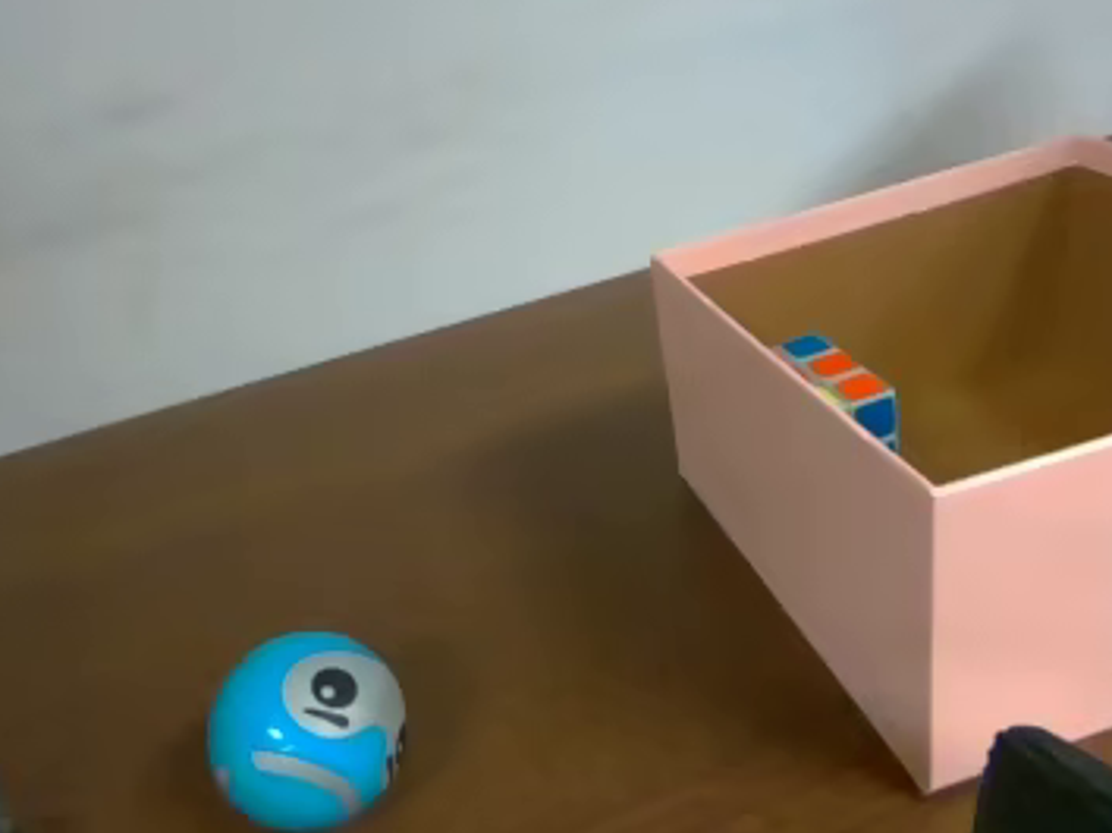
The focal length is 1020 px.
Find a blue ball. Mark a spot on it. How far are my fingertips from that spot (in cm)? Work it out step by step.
Where the fingertips would meet: pixel (492, 788), depth ≈ 9.5 cm
Blue ball: pixel (306, 708), depth ≈ 28.7 cm
Forward = object depth - fingertip depth = 28.7 - 9.5 = 19.2 cm
Right of the fingertips ≈ -5.4 cm
Down from the fingertips ≈ 4.6 cm
Straight-line distance = √(forward² + right² + down²) = √(19.2² + (-5.4)² + 4.6²) = 20.5 cm
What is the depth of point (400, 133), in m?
0.575
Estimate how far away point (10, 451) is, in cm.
60.5
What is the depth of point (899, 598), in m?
0.263
